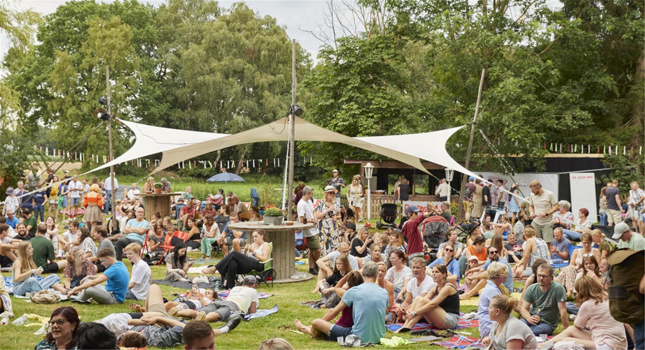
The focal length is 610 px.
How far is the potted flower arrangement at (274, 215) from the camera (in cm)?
1007.8
